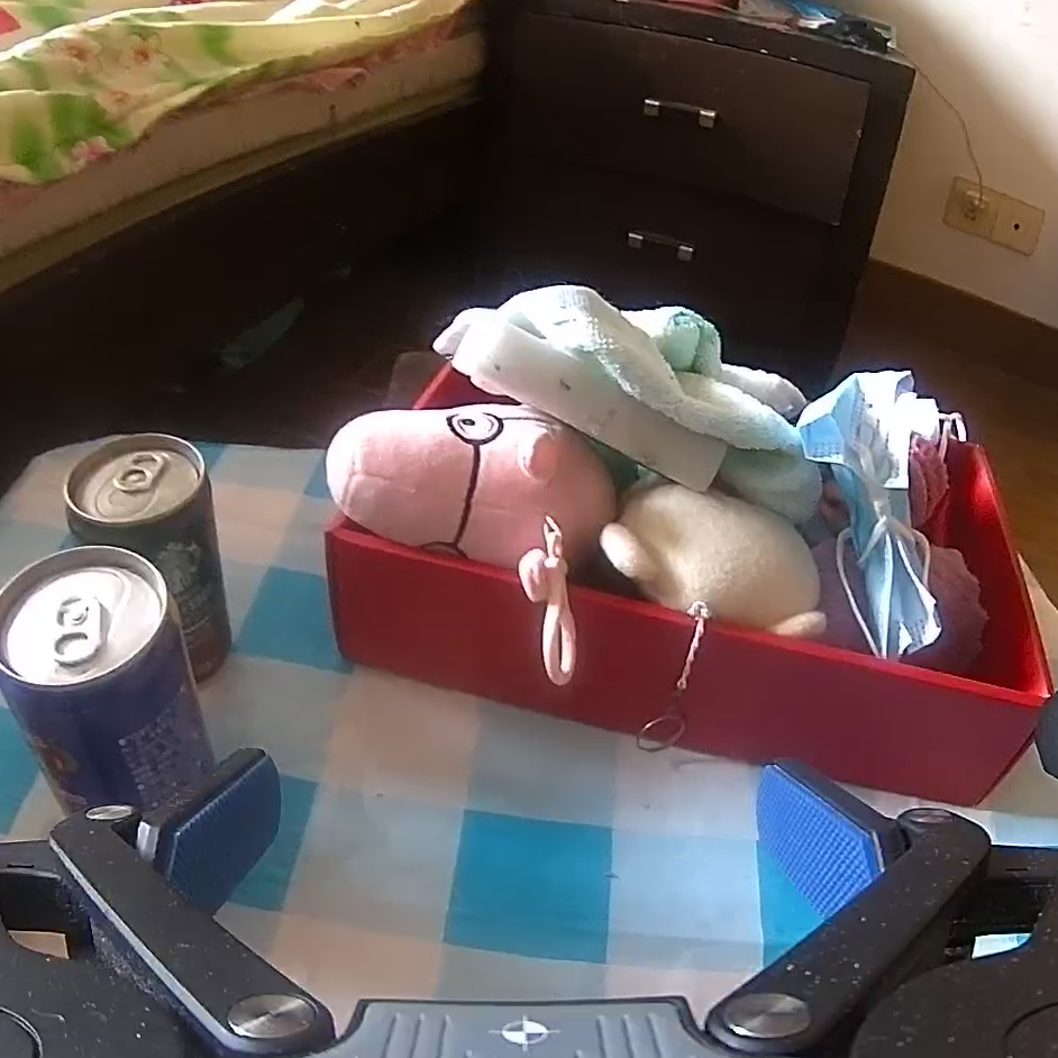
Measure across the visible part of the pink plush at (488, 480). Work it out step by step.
Actual span ≈ 10.3 cm
Edges: (330, 444), (613, 510)
Span in pixels = √((613 - 330)² + (510 - 444)²) = 291 px
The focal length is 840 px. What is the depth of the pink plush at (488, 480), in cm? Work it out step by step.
Distance = focal length × actual span / span in pixels = 840 × 10.3 / 291 = 29.7 cm
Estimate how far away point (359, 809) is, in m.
0.294
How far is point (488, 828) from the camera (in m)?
0.294
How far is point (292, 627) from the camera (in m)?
0.356
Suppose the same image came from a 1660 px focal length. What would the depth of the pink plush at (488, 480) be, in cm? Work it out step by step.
Distance = focal length × actual span / span in pixels = 1660 × 10.3 / 291 = 58.8 cm
